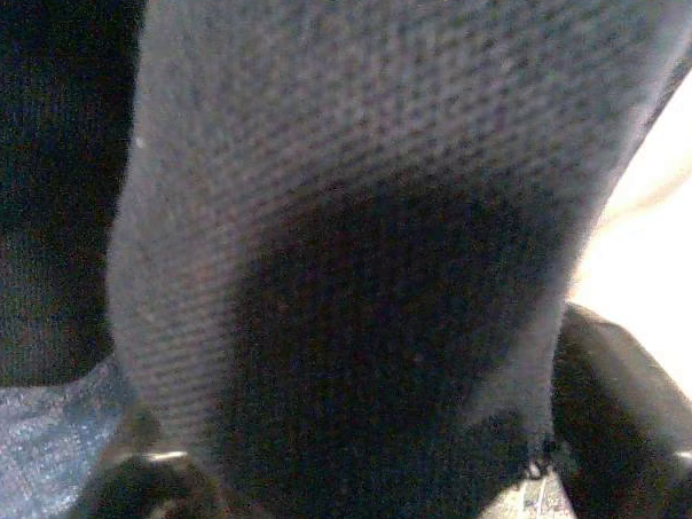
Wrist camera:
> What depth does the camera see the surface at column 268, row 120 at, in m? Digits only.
0.050
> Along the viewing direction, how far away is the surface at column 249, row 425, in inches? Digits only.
2.2
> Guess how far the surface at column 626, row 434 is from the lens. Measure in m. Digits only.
0.060
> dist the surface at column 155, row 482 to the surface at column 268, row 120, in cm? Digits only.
4.7
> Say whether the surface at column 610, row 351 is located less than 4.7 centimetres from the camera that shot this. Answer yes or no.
No
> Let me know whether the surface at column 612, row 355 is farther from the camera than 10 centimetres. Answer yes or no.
No
